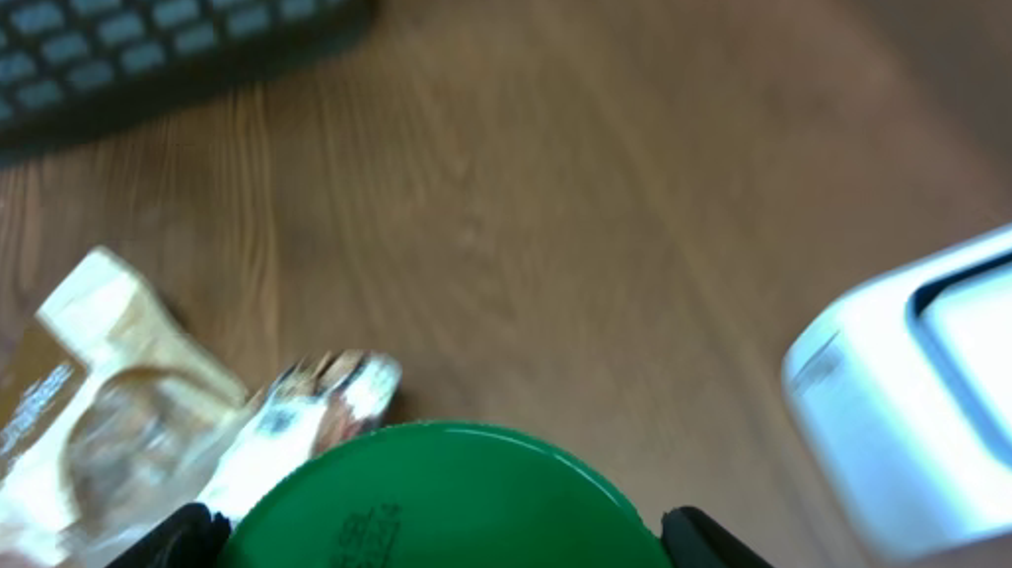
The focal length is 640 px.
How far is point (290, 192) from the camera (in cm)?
40.0
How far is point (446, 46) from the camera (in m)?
0.444
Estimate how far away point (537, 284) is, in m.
0.334
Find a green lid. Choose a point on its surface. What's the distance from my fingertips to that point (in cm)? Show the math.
Where the fingertips would meet: pixel (458, 541), depth: about 9.5 cm
Green lid: pixel (446, 547), depth: about 7.6 cm
Ahead = object depth - fingertip depth = 7.6 - 9.5 = -1.9 cm
Right of the fingertips: about -0.1 cm
Down from the fingertips: about -0.6 cm
Straight-line distance = sqrt(ahead^2 + right^2 + down^2) = sqrt((-1.9)^2 + (-0.1)^2 + (-0.6)^2) = 2.0 cm
